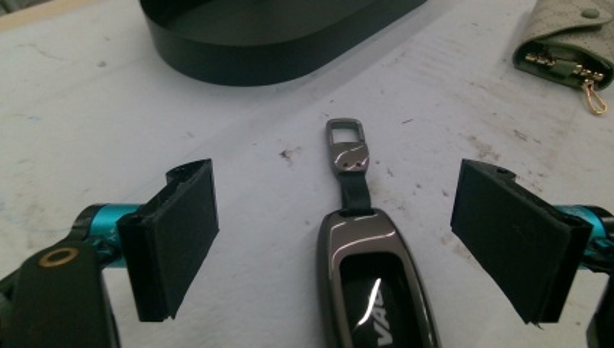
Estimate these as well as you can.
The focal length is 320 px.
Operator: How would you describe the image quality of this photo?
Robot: The photo is somewhat soft and grainy, with slightly dull lighting.
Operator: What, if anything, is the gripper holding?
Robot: The gripper isn't holding anything.
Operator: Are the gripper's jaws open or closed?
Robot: They are open.
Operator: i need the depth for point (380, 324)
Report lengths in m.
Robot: 0.116
